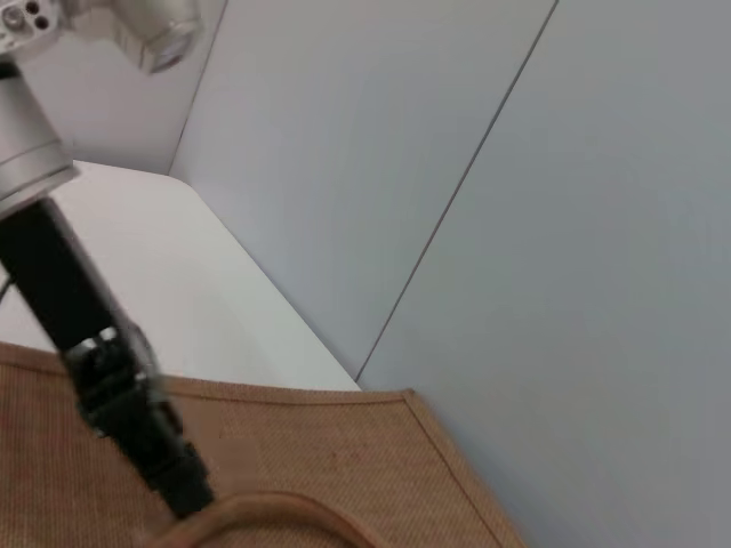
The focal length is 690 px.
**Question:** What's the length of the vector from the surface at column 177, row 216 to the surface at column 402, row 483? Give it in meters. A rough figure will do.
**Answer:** About 0.42 m.

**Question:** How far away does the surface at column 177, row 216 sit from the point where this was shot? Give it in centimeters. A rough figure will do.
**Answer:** It's about 74 cm away.

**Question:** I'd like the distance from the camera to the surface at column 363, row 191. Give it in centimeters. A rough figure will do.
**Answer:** About 60 cm from the camera.

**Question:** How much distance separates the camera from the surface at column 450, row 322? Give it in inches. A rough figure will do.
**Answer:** Estimated at 20 in.

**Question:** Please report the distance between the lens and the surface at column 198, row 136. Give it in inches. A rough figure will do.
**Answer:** Estimated at 33 in.

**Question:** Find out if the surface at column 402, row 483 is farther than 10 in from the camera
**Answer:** yep

